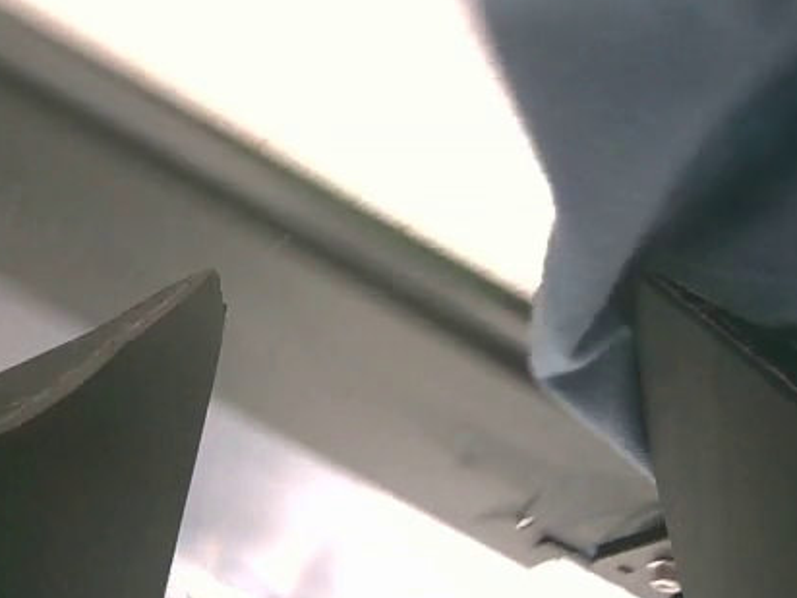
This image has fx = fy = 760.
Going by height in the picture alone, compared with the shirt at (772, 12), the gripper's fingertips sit lower.
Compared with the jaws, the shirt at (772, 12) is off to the right.
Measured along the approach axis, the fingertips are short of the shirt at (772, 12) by 20 mm.
